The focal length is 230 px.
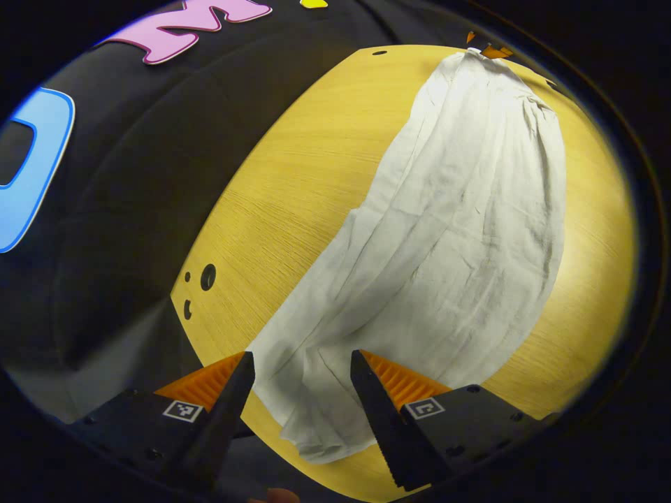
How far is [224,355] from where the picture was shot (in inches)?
10.90

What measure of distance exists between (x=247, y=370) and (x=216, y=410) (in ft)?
0.170

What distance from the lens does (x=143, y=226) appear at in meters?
0.322

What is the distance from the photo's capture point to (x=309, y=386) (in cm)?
19.0

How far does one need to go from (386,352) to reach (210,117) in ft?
1.728

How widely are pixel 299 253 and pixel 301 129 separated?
1.054ft

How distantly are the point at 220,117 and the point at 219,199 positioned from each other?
0.735 ft

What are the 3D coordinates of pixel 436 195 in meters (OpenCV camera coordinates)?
(0.105, -0.063, 0.206)

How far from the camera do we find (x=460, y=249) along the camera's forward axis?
0.581ft

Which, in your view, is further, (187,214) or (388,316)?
(187,214)

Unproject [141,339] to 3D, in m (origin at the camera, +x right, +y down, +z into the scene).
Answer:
(-0.456, 0.245, 0.346)

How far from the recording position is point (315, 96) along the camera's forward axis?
0.449 metres

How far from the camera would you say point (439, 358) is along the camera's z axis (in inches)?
5.75

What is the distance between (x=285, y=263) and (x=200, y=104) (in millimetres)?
391

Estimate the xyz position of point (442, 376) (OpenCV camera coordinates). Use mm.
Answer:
(90, 109, 137)

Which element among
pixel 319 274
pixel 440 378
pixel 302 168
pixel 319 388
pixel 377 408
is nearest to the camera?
pixel 377 408

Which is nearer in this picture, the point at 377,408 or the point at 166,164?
the point at 377,408

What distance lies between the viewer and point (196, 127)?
0.314 metres

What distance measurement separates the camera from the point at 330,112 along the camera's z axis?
1.243 ft

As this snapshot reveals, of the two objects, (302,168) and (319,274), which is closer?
(319,274)

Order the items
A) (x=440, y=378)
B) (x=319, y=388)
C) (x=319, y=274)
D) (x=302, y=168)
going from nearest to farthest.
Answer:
1. (x=440, y=378)
2. (x=319, y=388)
3. (x=319, y=274)
4. (x=302, y=168)

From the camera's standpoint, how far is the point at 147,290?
382 mm

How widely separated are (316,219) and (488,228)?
200 millimetres
